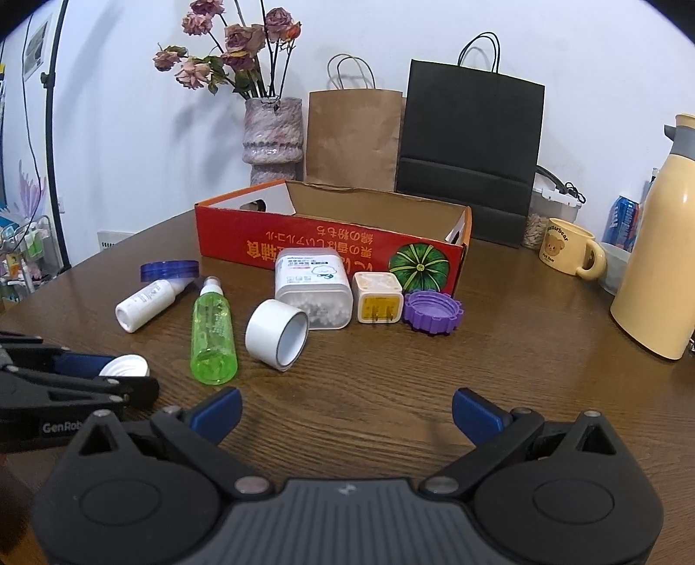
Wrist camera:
Determine whether the charger cube located at [377, 298] is positioned at a distance of less than 40 cm from the camera. yep
need distance the charger cube located at [377, 298] to the brown paper bag located at [352, 135] about 46.4 cm
In three-dimensional space, how far apart are the black paper bag located at [471, 148] and the purple cap located at [432, 312]? about 39.3 cm
What's the depth to the black paper bag located at [471, 148]? about 49.1 cm
Please give distance of the yellow mug located at [565, 252] from the red cardboard box located at [304, 244]. about 42.7 cm
please estimate depth for pixel [561, 219] about 50.2 cm
Work out how far the yellow mug located at [565, 252] is from the camera's viewpoint. about 44.7 cm
What's the camera depth reading for the purple cap located at [432, 312]? about 27.3 cm
